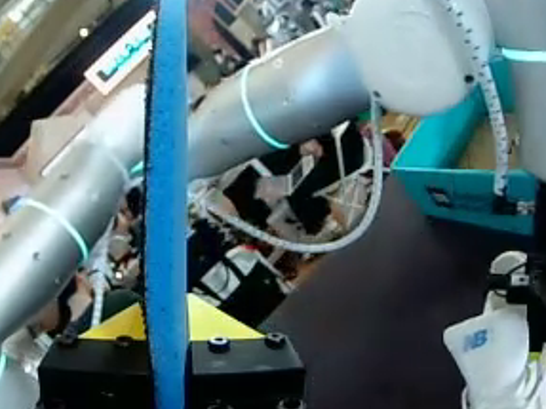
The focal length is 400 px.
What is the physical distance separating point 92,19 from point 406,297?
7.266m

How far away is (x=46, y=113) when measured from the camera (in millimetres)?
6264

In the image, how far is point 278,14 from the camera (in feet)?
15.160

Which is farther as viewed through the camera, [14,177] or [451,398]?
[14,177]

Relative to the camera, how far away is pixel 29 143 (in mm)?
6266

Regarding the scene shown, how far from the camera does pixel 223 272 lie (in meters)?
1.458

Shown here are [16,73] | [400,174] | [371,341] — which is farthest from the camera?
[16,73]

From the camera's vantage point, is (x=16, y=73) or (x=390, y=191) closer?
(x=390, y=191)

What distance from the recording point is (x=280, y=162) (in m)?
2.792

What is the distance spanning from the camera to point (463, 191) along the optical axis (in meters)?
0.624

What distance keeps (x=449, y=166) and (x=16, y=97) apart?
7576mm

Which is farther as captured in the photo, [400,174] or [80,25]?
[80,25]

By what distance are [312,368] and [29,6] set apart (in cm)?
707.7

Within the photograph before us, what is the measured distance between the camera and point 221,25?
237.51 inches

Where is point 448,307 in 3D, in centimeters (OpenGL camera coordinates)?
(29.5, -17.3, -60.6)

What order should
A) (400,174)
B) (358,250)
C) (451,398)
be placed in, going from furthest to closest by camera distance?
(358,250) > (400,174) > (451,398)

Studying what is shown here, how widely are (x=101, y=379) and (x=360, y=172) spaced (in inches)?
81.03

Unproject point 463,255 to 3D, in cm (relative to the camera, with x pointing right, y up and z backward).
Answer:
(34.4, -9.8, -65.7)

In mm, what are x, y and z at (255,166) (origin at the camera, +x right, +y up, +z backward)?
(-116, 259, -2743)

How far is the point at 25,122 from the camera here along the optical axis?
6185mm

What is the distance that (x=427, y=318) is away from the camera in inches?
24.61

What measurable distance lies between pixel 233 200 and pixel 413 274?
2.148 m

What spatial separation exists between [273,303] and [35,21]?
256.68 inches
